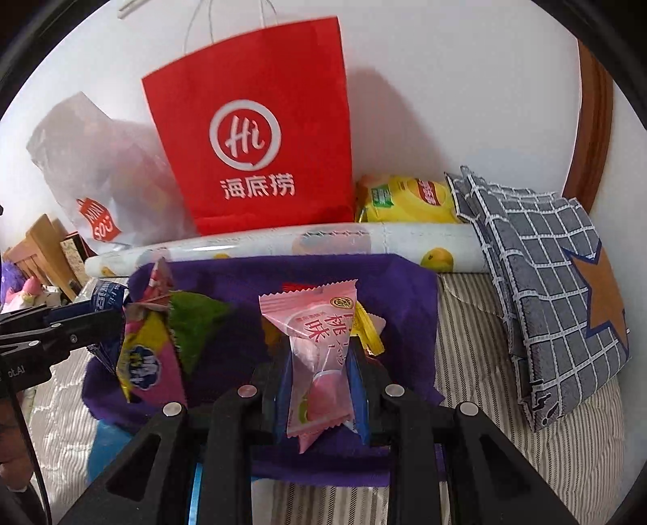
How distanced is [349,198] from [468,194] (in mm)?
163

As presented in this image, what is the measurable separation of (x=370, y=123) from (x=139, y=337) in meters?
0.39

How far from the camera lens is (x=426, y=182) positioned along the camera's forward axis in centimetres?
32.4

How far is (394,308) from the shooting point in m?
0.22

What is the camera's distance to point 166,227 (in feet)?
1.05

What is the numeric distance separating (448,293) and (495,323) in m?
0.07

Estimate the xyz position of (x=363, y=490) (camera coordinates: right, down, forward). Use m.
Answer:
(0.033, 0.156, 0.135)

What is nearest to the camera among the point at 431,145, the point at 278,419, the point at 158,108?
the point at 278,419

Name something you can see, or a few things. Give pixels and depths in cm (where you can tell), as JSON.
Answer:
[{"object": "pale pink plastic-wrapped peach-flavoured sweet", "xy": [319, 351], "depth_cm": 10.2}, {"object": "grey-and-white striped bed cover", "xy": [477, 335], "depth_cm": 21.2}, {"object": "grey checked fabric cushion", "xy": [538, 275]}, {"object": "rumpled purple cloth", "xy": [227, 343], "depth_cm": 23.0}]

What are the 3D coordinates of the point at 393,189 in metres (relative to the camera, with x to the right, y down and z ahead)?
(0.100, -0.123, 0.310)

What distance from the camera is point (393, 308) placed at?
8.69 inches

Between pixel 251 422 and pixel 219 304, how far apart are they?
0.630 ft

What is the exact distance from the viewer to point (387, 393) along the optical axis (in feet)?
0.25

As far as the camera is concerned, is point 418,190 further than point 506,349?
Yes

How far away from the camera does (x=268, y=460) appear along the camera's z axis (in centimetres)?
13.8

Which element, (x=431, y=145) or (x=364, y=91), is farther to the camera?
(x=431, y=145)

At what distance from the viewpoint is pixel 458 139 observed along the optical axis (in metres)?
0.30

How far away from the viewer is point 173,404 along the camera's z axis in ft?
0.21
